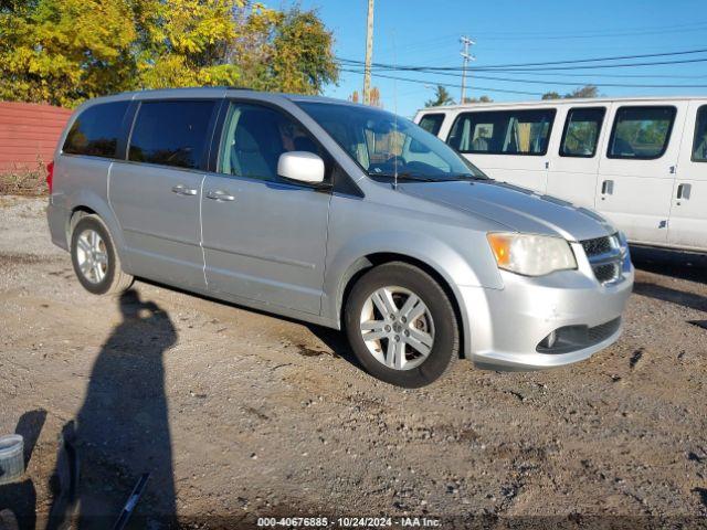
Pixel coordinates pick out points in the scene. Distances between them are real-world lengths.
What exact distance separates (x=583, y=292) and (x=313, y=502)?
6.13ft

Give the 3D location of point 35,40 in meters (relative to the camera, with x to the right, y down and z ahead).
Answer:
(-7.90, -5.59, 14.46)

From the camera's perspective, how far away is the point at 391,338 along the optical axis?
355 centimetres

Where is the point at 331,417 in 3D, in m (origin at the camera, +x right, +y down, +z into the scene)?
(-0.12, 0.84, 3.19)

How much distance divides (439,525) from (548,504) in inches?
20.6

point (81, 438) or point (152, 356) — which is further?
point (152, 356)

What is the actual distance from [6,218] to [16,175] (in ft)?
17.2

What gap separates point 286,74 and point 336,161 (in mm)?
18788

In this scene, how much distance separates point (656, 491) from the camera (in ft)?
8.60

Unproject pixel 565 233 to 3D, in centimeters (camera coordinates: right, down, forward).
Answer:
(122, -18, 334)

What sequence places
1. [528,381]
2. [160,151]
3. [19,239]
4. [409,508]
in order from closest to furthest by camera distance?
[409,508]
[528,381]
[160,151]
[19,239]

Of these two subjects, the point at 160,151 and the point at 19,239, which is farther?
the point at 19,239

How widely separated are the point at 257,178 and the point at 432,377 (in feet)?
5.98

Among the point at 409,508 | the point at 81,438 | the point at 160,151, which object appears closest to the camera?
the point at 409,508

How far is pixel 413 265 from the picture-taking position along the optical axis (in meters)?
3.46

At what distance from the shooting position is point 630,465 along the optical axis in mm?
2830

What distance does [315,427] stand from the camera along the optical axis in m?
3.08

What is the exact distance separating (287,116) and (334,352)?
1693 millimetres

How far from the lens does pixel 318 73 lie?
23.3 meters

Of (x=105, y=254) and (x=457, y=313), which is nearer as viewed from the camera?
(x=457, y=313)

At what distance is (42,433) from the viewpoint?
2912 millimetres

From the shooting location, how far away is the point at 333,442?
2.95 meters

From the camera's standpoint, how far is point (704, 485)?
268cm
